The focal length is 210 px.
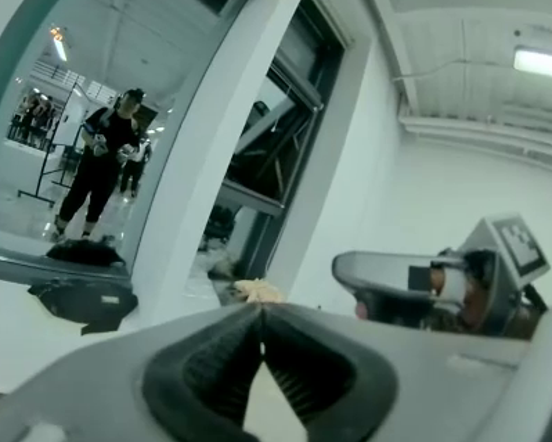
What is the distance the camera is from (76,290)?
52.2 centimetres

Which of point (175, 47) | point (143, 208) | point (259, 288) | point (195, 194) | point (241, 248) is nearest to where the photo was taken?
point (195, 194)

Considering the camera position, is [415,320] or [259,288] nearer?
[415,320]

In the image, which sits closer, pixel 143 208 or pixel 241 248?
pixel 143 208

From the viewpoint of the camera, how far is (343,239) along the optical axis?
5.243 ft

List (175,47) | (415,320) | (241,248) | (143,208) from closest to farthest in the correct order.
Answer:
1. (415,320)
2. (143,208)
3. (241,248)
4. (175,47)

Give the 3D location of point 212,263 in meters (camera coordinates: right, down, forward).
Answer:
(-0.391, 0.272, 1.247)

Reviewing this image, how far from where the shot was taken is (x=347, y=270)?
0.544ft

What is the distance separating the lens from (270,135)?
4.824ft

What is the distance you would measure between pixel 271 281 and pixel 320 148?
91.9 cm

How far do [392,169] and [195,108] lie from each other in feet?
7.152

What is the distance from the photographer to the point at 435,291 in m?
0.136

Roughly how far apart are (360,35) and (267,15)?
1.075m

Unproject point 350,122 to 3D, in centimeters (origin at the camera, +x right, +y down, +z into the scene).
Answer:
(48.4, -61.3, 121.0)

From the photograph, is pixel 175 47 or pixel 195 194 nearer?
pixel 195 194

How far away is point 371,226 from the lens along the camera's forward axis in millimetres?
2064

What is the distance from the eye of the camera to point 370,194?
178.9 cm

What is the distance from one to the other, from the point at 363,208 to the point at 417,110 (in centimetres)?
138.4

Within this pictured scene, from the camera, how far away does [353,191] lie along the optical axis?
1.495 meters

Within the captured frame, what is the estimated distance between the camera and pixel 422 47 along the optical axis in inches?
49.52

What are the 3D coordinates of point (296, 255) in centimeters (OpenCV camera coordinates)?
(12.9, 21.3, 128.1)

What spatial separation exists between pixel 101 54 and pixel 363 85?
4.204 meters

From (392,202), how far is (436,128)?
98.7cm
